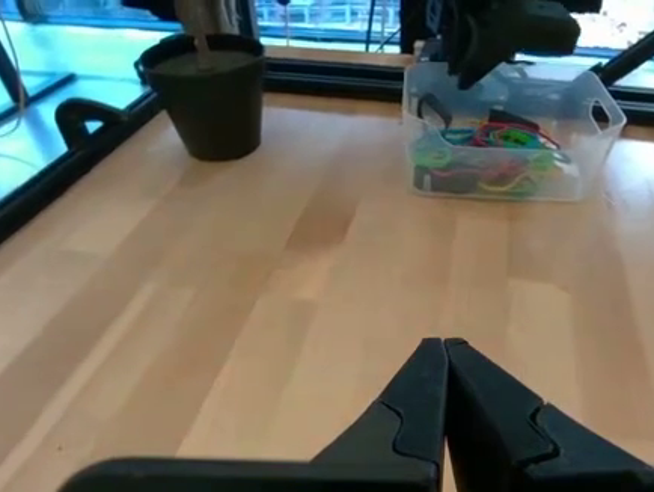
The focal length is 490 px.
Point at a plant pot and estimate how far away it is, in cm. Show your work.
Location: (210, 91)
Endpoints: (158, 98), (261, 98)
Apparent size = 261 - 158 = 103 px
Actual size: about 9.8 cm
Depth = focal length * actual size / apparent size = 490 * 9.8 / 103 = 46.6 cm
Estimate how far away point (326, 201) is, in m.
0.471
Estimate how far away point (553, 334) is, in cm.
35.5
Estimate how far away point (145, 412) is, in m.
0.304
